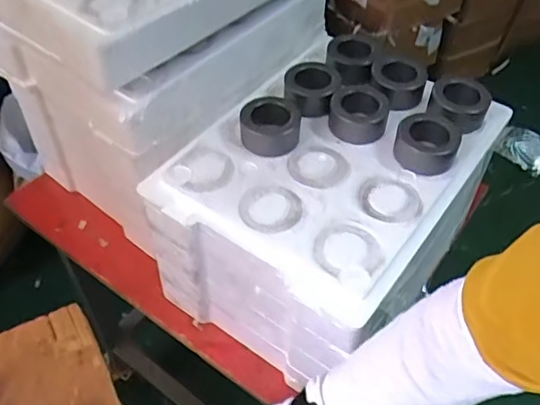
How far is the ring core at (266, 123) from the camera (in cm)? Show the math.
Edge pixels: (240, 126), (300, 126)
Actual span ≈ 6.9 cm
Span in pixels = 300 - 240 = 60 px
Focal length ≈ 550 px
Depth = focal length · actual span / span in pixels = 550 · 6.9 / 60 = 63.2 cm
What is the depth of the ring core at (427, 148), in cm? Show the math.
Edge pixels: (393, 144), (460, 144)
Actual span ≈ 7.6 cm
Span in pixels = 460 - 393 = 67 px
Depth = focal length · actual span / span in pixels = 550 · 7.6 / 67 = 62.4 cm
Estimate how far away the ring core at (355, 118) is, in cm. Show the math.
Edge pixels: (328, 115), (388, 115)
Actual span ≈ 7.1 cm
Span in pixels = 388 - 328 = 60 px
Depth = focal length · actual span / span in pixels = 550 · 7.1 / 60 = 65.1 cm
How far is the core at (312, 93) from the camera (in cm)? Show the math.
Edge pixels: (284, 84), (340, 84)
Actual span ≈ 7.0 cm
Span in pixels = 340 - 284 = 56 px
Depth = focal length · actual span / span in pixels = 550 · 7.0 / 56 = 68.8 cm
